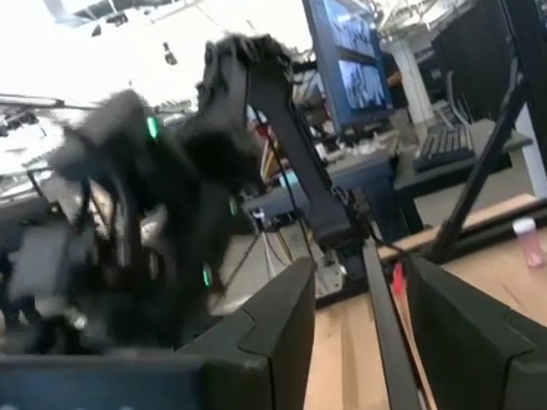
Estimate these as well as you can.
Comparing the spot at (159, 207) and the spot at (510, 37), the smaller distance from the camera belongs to the spot at (159, 207).
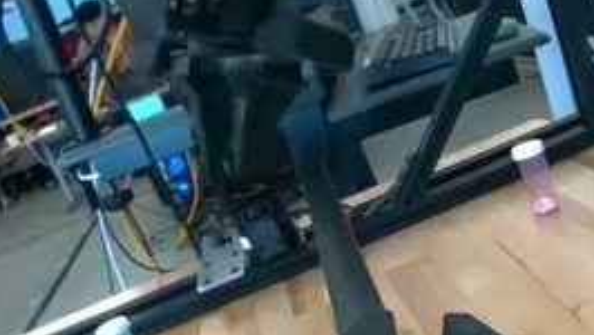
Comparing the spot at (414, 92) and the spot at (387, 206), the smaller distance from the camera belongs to the spot at (387, 206).
